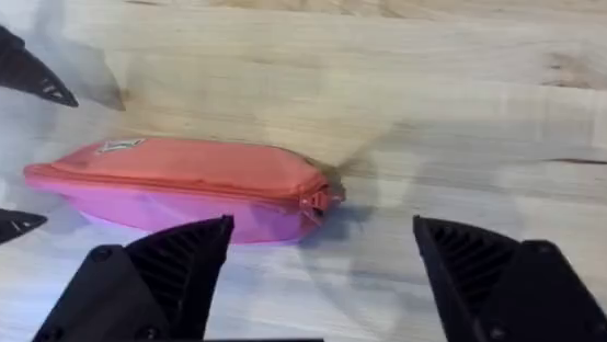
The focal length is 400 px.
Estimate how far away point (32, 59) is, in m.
0.292
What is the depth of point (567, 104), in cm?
32.5
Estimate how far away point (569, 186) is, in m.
0.331
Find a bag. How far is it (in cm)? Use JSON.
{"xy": [183, 192], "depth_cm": 29.3}
